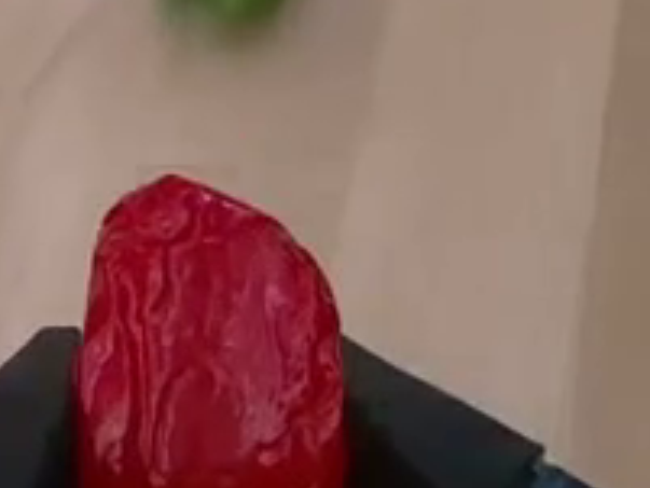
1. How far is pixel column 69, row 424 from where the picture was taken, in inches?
Estimated at 3.3 inches.
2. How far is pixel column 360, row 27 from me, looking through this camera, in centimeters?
Around 21.9 centimeters.
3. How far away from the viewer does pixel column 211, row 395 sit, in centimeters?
Roughly 9.2 centimeters.
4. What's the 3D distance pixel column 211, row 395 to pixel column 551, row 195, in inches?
Estimated: 5.4 inches.
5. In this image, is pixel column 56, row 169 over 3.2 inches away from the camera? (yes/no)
Yes
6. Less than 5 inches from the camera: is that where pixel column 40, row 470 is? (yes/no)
Yes
